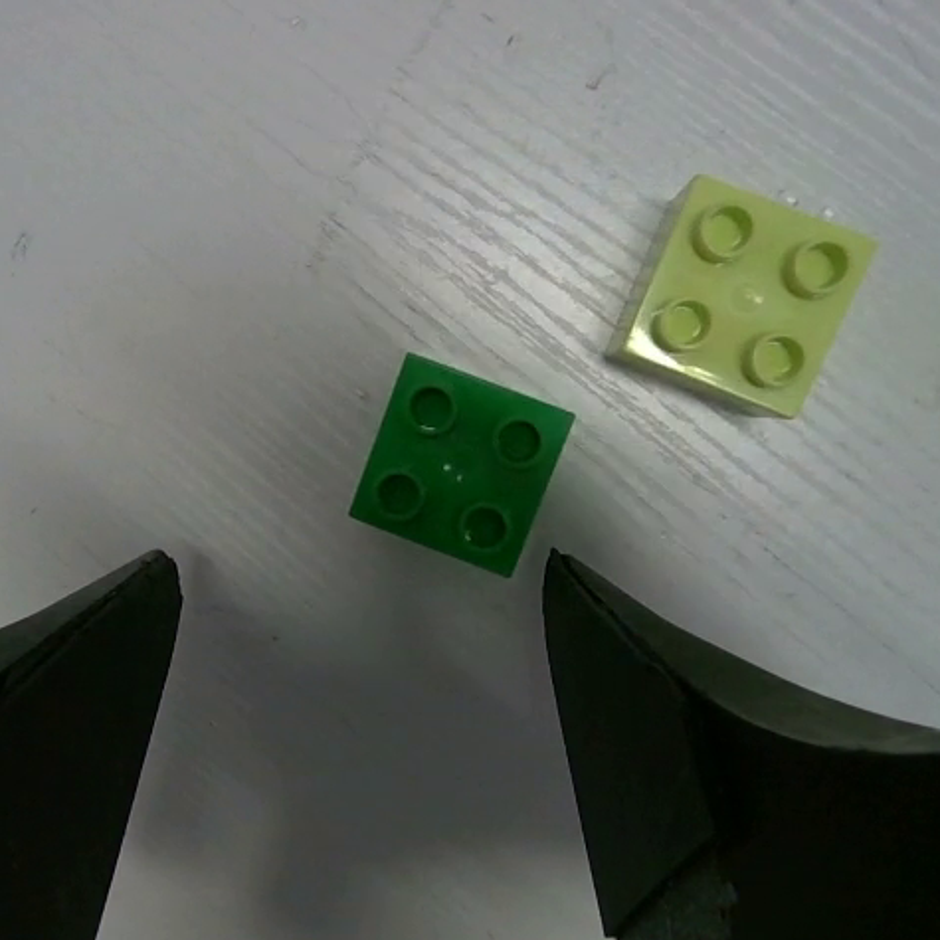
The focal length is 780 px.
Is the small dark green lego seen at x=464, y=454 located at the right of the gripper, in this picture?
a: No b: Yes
b
